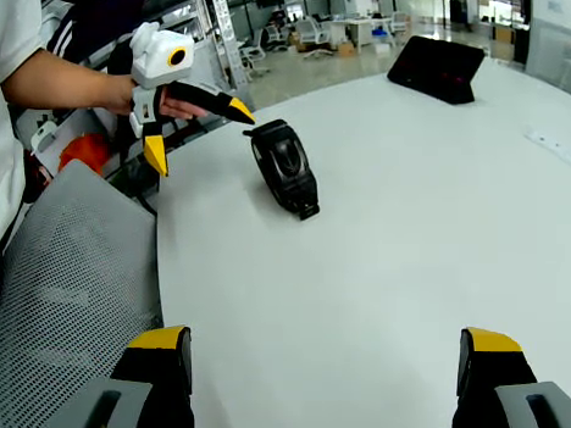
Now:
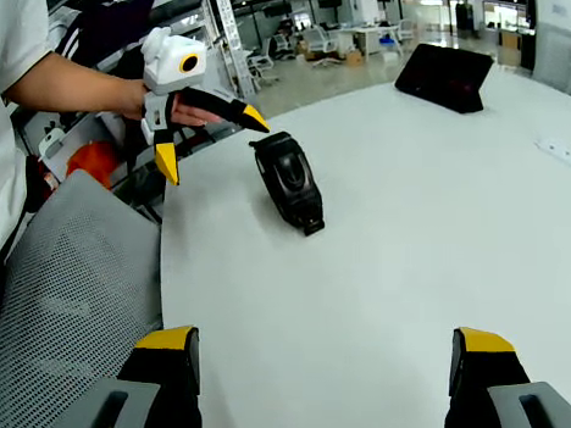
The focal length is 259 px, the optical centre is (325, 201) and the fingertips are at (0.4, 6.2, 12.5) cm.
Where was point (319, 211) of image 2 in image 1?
[314, 196]
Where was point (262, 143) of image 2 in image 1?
[258, 130]
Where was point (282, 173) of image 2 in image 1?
[279, 159]
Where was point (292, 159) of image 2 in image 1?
[288, 145]
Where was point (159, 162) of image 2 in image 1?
[148, 155]
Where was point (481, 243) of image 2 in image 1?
[472, 230]
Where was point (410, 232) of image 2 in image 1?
[403, 219]
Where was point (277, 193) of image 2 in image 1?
[273, 178]
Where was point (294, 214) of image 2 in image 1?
[289, 199]
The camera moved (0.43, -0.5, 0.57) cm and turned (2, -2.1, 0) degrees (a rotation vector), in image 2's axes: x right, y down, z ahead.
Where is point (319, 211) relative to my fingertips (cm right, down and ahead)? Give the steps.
In image 1: (314, 196)
Lens distortion: small
Without the rotation = (314, 196) rotated by (-2, 2.1, 0) degrees = (324, 205)
Parallax in y = 205 - 211 = -6 px, too small to triangulate
Depth ≈ 26.5 cm
Right of the camera = (x - centre x) * depth / focal length = (319 - 325) * 26.5 / 259 = -0.6 cm
Down from the camera = (y - centre y) * depth / focal length = (211 - 201) * 26.5 / 259 = 1.0 cm
From the fingertips = (right, down, depth) - fingertips = (-0.6, 1.0, 26.5) - (0.4, 6.2, 12.5) = (-1.0, -5.2, 14.0) cm
Would closing now pinch that exact spot? no
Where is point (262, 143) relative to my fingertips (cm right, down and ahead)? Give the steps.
In image 1: (258, 130)
Lens distortion: small
Without the rotation = (258, 130) rotated by (-2, 2.1, 0) degrees = (269, 140)
Parallax in x = 269 - 262 = 7 px, too small to triangulate
Depth ≈ 27.4 cm
Right of the camera ≈ -6.9 cm
Down from the camera ≈ -6.5 cm
From the fingertips = (right, down, depth) - fingertips = (-6.9, -6.5, 27.4) - (0.4, 6.2, 12.5) = (-7.3, -12.7, 14.9) cm
Would closing now pinch that exact spot? no
